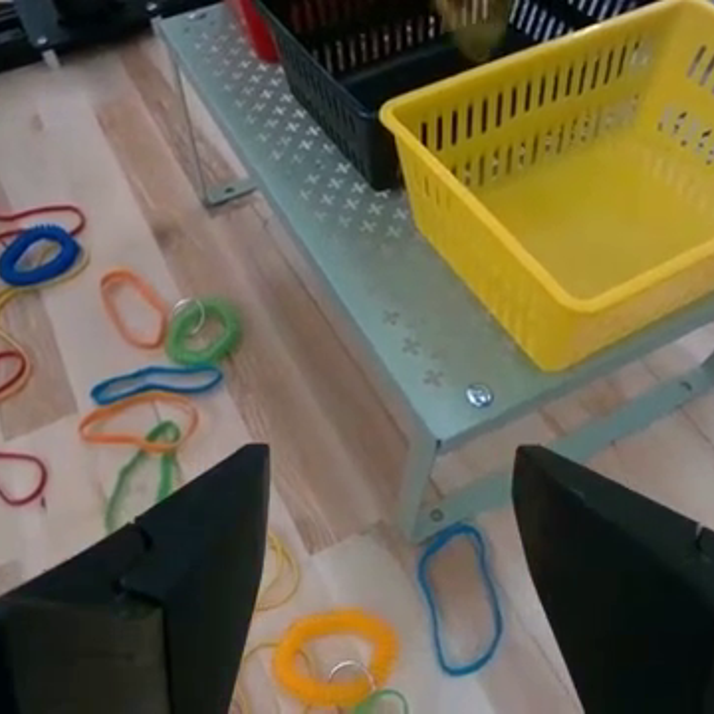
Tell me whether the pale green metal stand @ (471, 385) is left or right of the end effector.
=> right
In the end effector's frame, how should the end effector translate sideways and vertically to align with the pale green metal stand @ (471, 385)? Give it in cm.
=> 3.8 centimeters right, 3.4 centimeters down
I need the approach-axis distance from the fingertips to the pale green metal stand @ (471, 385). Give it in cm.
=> about 11.8 centimeters
